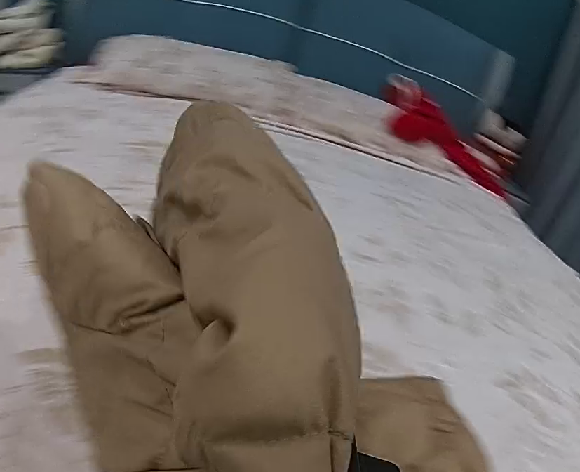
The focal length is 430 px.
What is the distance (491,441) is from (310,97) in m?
1.238

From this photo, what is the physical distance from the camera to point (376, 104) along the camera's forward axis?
5.110ft

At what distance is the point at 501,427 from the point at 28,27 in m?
1.958

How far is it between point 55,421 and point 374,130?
1376mm

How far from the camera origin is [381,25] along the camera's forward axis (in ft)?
5.522

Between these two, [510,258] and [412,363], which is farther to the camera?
[510,258]

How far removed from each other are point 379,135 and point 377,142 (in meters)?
0.034

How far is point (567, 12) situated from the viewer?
1754 millimetres

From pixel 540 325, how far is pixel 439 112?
1116 millimetres

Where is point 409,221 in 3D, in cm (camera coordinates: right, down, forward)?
(28.3, -3.9, 101.2)

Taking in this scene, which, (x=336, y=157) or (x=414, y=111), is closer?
(x=336, y=157)

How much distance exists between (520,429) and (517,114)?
2.046m

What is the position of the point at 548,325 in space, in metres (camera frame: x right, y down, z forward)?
(0.544, 0.169, 0.786)

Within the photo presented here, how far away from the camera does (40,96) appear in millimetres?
1050

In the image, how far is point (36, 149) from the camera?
29.88 inches

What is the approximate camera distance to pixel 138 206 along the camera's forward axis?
0.680m

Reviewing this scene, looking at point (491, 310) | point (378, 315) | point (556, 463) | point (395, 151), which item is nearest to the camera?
point (556, 463)

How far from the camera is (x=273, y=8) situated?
1.585 meters

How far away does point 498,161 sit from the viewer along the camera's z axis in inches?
82.68

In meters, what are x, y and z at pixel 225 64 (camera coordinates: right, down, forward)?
(-0.220, -0.582, 1.378)

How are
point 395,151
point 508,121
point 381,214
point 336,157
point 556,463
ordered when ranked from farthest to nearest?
point 508,121, point 395,151, point 336,157, point 381,214, point 556,463

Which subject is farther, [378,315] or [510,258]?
[510,258]

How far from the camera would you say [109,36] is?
58.08 inches
